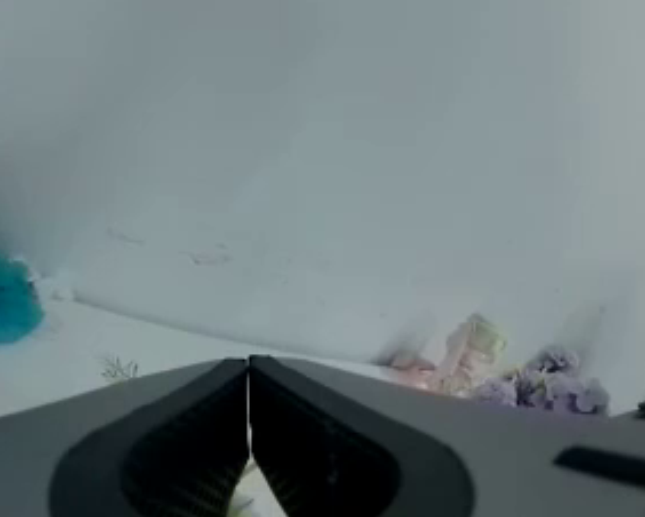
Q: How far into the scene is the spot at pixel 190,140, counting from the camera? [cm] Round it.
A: Roughly 44 centimetres
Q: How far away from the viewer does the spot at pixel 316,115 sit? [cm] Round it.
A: Roughly 49 centimetres
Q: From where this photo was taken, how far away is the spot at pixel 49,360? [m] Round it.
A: Roughly 0.34 metres
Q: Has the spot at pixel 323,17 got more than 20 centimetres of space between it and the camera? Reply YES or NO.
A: YES
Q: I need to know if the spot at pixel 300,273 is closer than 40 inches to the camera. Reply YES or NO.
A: YES
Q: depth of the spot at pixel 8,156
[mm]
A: Roughly 343 millimetres
